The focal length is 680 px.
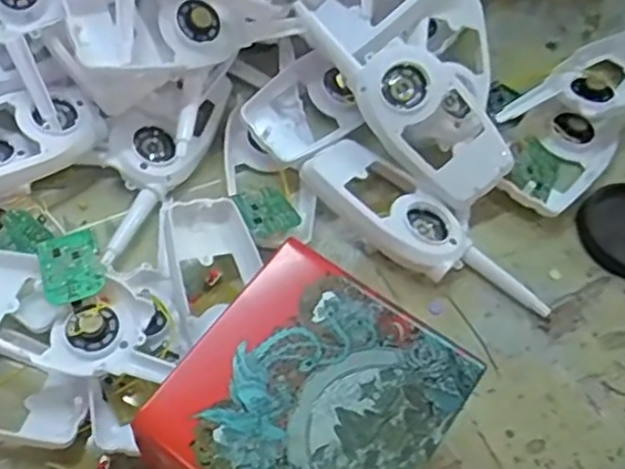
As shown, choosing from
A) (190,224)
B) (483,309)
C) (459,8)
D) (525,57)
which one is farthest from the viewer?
(525,57)

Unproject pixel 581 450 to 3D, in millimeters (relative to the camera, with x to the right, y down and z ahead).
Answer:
(143, 119, 393)

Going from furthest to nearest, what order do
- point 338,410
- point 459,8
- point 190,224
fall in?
point 459,8
point 190,224
point 338,410

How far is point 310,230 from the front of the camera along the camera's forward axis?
16.96 inches

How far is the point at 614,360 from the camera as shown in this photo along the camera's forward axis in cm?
42.5

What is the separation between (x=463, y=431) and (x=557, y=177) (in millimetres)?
190

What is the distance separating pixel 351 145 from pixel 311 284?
16.8 cm

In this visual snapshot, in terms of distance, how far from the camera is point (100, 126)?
1.403 feet

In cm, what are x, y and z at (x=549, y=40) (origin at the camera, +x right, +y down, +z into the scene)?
(17.3, -14.5, 55.8)

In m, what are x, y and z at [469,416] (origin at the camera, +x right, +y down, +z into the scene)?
(0.084, 0.102, 0.392)

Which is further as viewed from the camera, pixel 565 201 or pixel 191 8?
pixel 565 201

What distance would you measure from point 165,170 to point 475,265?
0.202m

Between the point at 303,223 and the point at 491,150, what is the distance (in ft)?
0.406

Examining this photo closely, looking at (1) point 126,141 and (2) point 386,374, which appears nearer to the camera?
(2) point 386,374

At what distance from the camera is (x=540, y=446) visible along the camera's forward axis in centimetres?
39.2

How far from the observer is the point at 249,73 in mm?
485

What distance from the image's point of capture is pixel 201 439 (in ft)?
0.897

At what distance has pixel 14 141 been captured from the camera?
16.42 inches

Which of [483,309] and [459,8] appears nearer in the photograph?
[483,309]

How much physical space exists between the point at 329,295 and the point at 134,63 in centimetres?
19.5

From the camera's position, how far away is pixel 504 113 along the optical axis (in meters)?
0.469

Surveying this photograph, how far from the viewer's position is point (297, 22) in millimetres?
452

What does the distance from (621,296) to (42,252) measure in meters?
0.349
